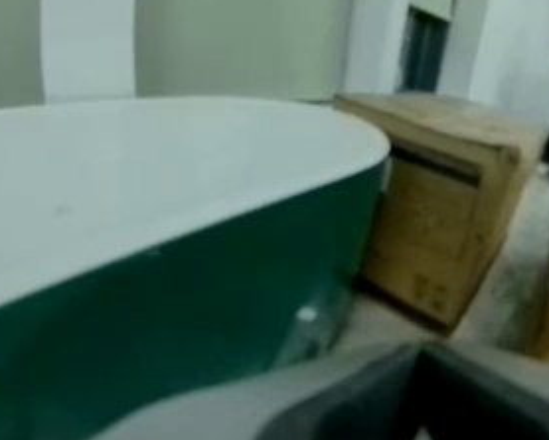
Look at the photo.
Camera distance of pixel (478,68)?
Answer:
approx. 131.1 centimetres
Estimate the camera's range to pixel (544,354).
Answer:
approx. 34.2 centimetres
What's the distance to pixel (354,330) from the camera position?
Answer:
approx. 72.7 centimetres
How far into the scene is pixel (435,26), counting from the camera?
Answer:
approx. 136.5 centimetres
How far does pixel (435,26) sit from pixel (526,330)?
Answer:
approx. 169.5 centimetres
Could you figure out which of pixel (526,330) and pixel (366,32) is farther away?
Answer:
pixel (366,32)
